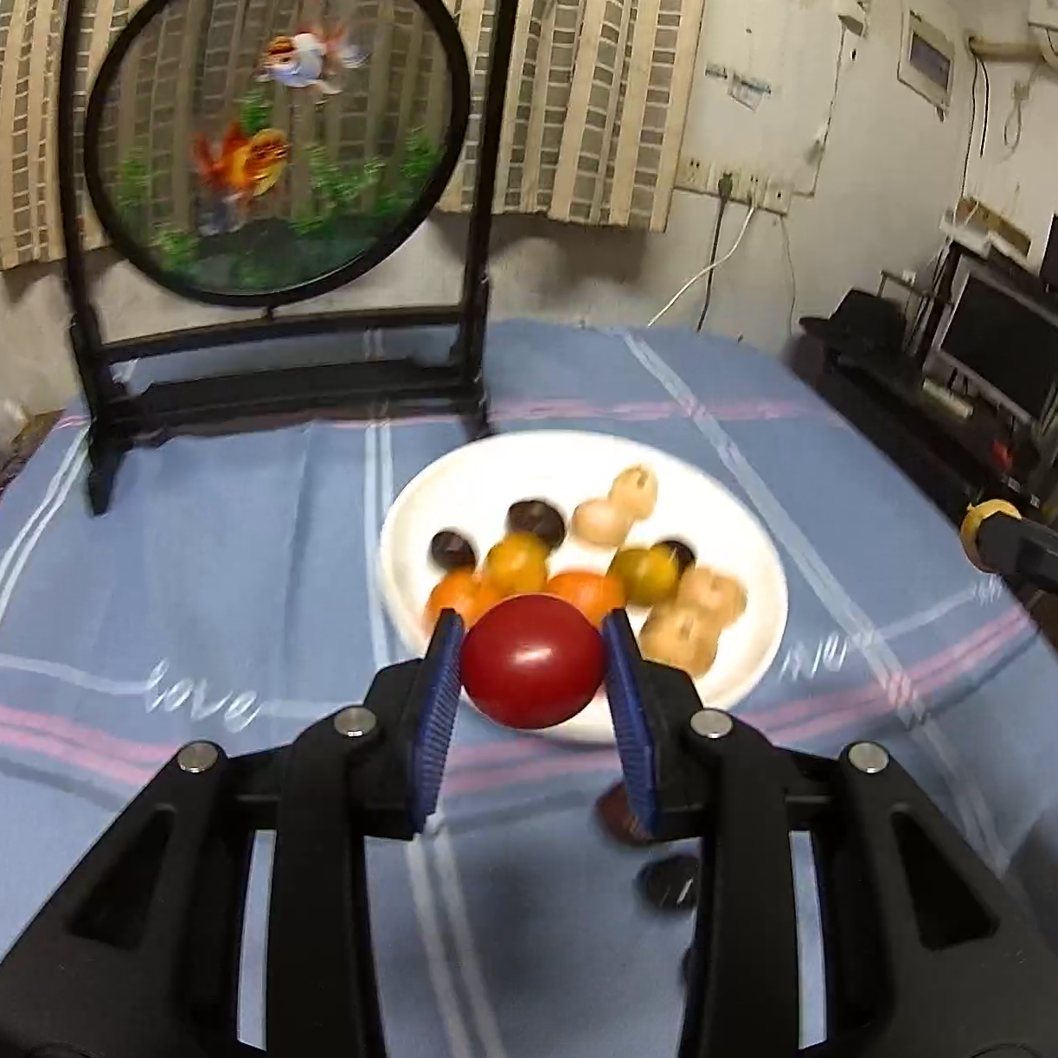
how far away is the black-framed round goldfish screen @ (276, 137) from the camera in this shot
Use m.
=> 0.290 metres.
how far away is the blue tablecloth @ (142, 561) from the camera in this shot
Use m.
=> 0.292 metres.
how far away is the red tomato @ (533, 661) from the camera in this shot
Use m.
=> 0.105 metres.
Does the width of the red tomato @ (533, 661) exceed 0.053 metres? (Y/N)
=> N.
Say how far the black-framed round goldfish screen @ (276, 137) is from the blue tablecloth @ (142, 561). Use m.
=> 0.314 metres.
